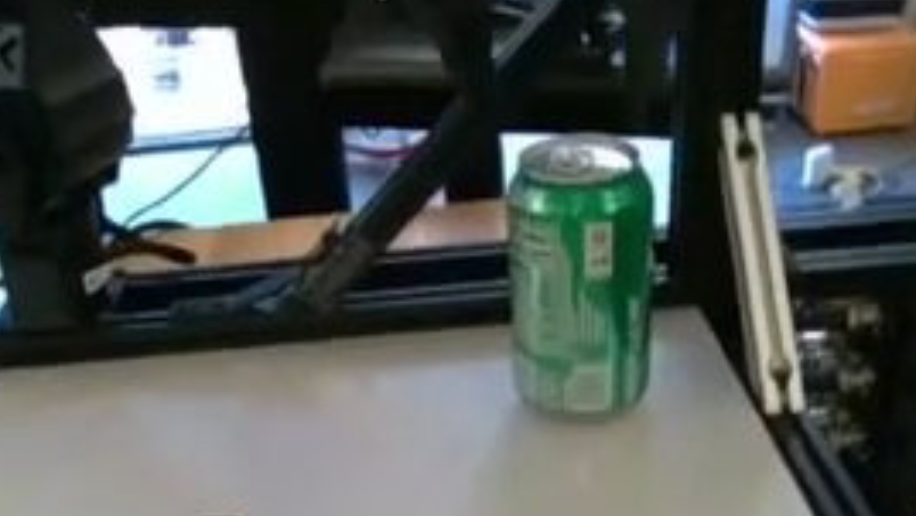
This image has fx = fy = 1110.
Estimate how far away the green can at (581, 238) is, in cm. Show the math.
True size ≈ 12.5 cm
Edges: (581, 138), (581, 415)
Apparent size = 415 - 138 = 277 px
Depth = focal length × true size / apparent size = 1110 × 12.5 / 277 = 50.1 cm
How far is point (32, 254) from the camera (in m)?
0.581
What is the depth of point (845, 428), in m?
0.651
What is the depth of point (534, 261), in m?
0.483
